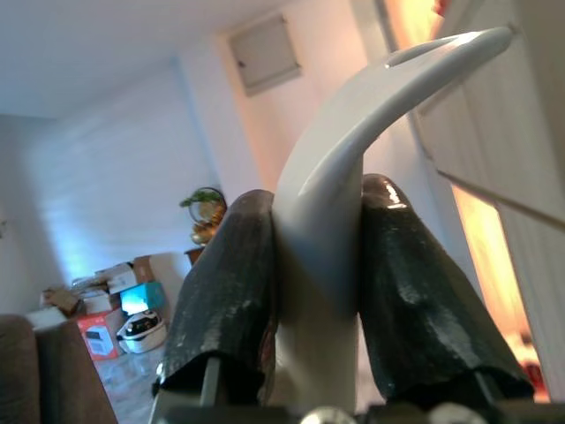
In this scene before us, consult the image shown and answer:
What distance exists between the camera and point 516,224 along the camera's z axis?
0.879m

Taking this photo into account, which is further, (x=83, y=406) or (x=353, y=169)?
(x=83, y=406)

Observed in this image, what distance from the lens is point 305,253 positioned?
0.238ft

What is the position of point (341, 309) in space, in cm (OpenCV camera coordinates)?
(1.3, 2.3, 8.0)

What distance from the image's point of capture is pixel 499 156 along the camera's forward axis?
0.863m

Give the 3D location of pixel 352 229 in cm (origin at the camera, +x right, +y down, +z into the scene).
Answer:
(1.4, 0.4, 7.2)

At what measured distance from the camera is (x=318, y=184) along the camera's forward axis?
0.219 ft

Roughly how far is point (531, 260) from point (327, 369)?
3.187 feet

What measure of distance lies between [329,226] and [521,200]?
0.931m

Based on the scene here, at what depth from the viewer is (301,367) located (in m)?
0.082

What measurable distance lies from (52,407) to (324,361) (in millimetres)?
1094

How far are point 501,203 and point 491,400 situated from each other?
1010 mm

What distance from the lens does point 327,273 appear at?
0.244ft

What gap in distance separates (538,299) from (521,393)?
1.001 m

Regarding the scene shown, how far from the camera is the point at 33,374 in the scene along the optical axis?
881 mm

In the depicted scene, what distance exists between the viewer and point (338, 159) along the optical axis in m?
0.066

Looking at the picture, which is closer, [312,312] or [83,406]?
[312,312]

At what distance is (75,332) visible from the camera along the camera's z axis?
1.003 meters

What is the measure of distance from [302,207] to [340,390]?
4.9 centimetres

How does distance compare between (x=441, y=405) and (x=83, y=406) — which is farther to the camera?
(x=83, y=406)

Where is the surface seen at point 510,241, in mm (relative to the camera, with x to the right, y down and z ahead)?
(609, 91, 943)
